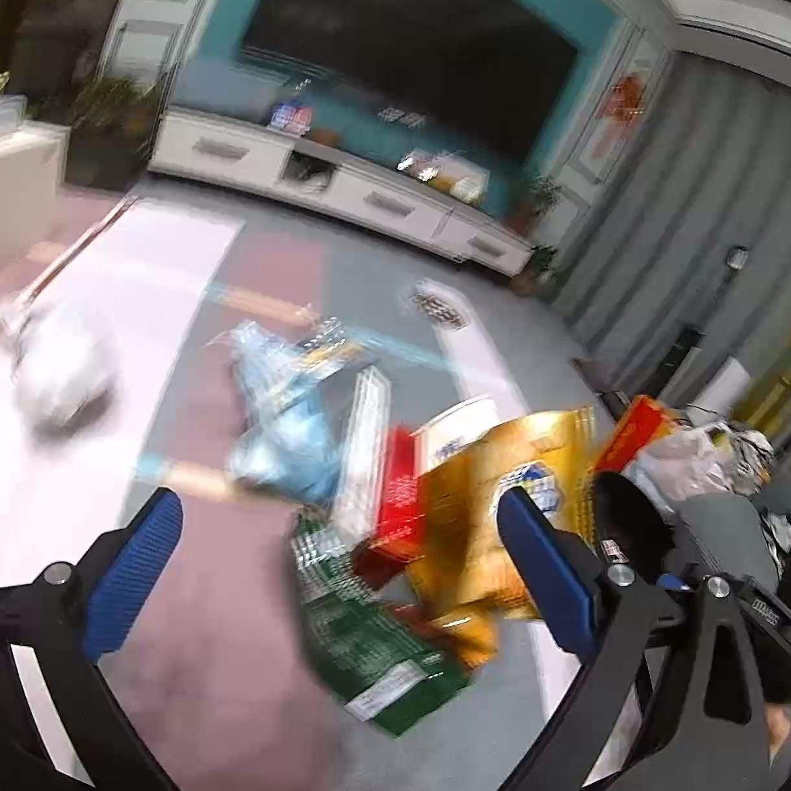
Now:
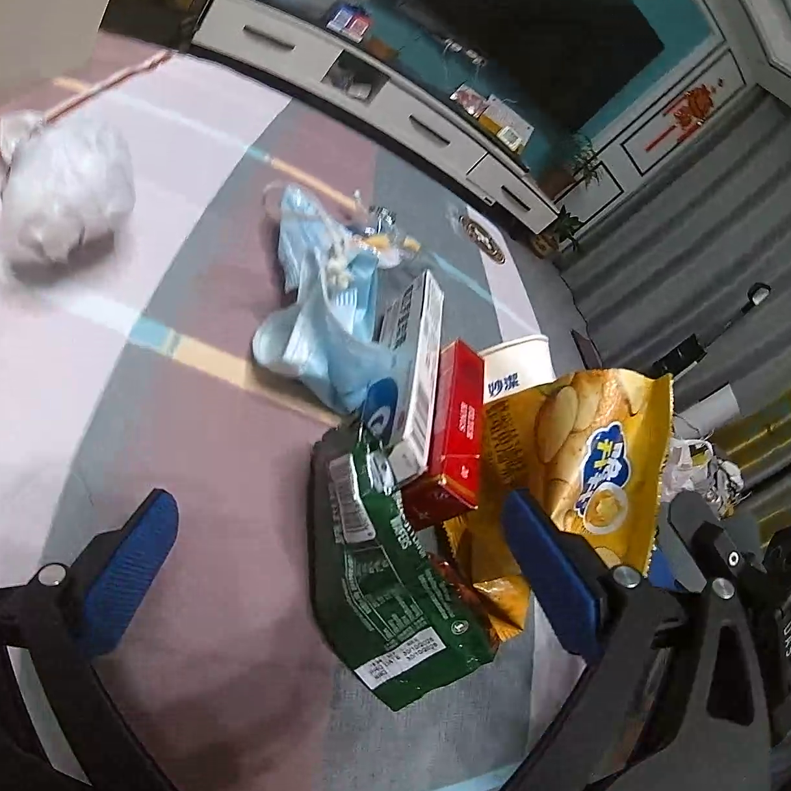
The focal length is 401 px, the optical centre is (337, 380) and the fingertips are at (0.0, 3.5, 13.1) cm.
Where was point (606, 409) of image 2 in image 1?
[518, 454]
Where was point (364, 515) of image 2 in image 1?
[314, 577]
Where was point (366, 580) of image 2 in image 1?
[332, 626]
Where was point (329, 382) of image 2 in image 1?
[290, 483]
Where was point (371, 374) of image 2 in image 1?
[326, 467]
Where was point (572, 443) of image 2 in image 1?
[480, 493]
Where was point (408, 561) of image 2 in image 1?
[354, 610]
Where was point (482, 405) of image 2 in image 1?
[426, 472]
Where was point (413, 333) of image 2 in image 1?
[357, 426]
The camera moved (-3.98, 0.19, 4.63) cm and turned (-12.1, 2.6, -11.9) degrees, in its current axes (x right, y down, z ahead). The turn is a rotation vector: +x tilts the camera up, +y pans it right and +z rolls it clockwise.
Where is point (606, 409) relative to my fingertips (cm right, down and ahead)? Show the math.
Match in image 1: (518, 454)
Lens distortion: too large to triangulate
Estimated depth ≈ 14.2 cm
Right of the camera ≈ 11.4 cm
Down from the camera ≈ 1.2 cm
Offset = (right, down, depth) - fingertips = (11.4, 1.2, 14.2) - (0.0, 3.5, 13.1) = (11.4, -2.3, 1.1) cm
Between the fingers? no
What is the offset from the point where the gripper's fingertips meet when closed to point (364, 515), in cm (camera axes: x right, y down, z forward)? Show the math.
Match in image 1: (314, 577)
Lens distortion: too large to triangulate
Estimated depth ≈ 12.8 cm
Right of the camera ≈ 0.9 cm
Down from the camera ≈ 4.5 cm
Offset = (right, down, depth) - fingertips = (0.9, 4.5, 12.8) - (0.0, 3.5, 13.1) = (0.9, 1.0, -0.3) cm
Between the fingers? yes
